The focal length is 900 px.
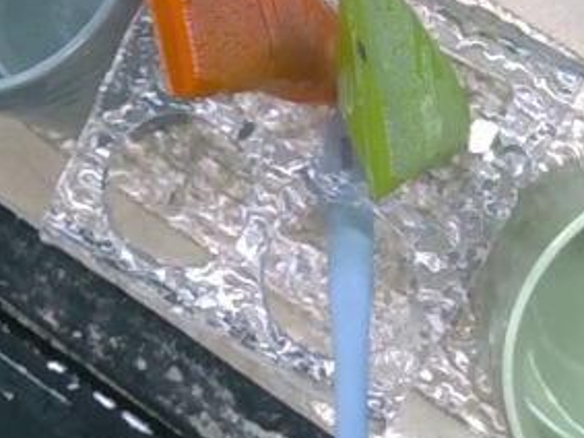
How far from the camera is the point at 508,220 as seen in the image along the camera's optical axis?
217mm

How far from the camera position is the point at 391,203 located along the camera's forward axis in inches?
8.16

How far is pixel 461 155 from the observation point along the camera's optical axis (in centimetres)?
20.3

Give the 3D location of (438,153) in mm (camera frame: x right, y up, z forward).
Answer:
(29, 13, 176)

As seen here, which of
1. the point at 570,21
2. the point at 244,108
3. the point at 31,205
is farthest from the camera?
the point at 31,205

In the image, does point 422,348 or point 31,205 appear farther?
point 31,205

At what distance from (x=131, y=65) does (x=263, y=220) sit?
0.050 metres

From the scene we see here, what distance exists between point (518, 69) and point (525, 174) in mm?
23

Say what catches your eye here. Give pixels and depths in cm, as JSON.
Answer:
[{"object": "tray", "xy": [155, 182], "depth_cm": 22.1}, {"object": "green tube", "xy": [391, 69], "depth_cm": 14.8}]

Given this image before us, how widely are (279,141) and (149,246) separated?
0.041 metres

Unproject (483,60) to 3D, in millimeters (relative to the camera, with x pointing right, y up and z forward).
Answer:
(43, 35, 200)

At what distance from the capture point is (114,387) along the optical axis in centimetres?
32.6

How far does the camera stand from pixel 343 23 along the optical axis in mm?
136

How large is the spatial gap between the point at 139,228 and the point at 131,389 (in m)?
0.120

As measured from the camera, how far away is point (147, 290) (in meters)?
0.225

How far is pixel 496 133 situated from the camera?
20.1 centimetres

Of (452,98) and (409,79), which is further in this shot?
(452,98)

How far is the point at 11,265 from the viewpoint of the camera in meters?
0.332
